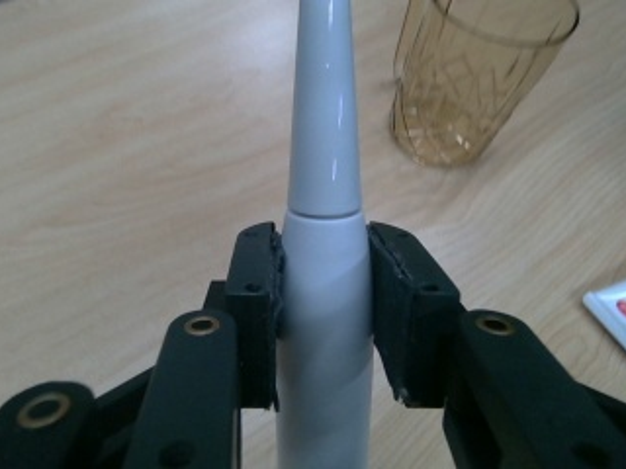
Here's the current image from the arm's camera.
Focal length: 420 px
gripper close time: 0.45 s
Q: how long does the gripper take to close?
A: 0.45 s
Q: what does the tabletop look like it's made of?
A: light wood or wood laminate
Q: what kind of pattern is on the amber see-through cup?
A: crossing diagonal lines
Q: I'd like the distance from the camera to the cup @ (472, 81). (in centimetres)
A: 23.5 centimeters.
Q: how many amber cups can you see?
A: one
